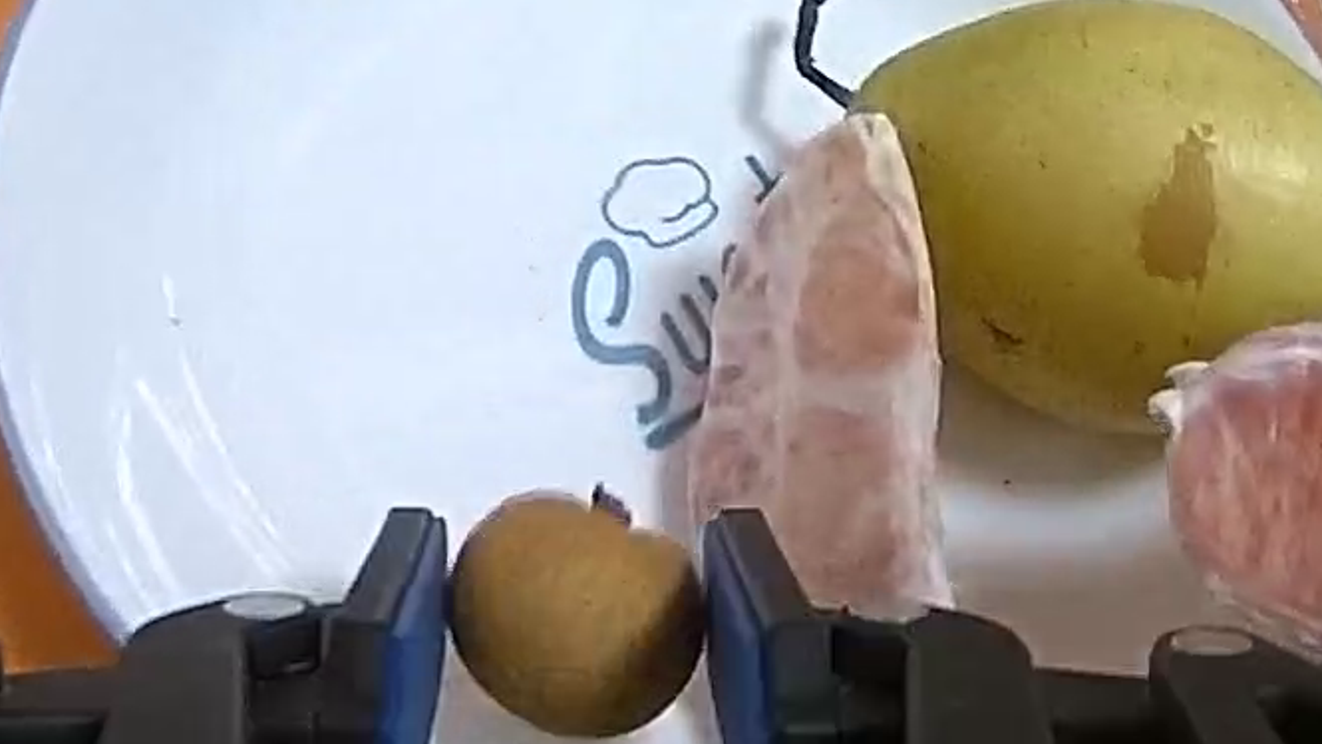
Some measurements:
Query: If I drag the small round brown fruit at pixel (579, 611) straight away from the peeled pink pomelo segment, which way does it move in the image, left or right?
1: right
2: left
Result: 2: left
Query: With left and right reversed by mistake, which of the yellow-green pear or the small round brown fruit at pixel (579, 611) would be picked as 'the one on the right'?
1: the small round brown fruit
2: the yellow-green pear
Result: 1: the small round brown fruit
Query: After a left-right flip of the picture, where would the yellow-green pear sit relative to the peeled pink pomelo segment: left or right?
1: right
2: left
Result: 2: left
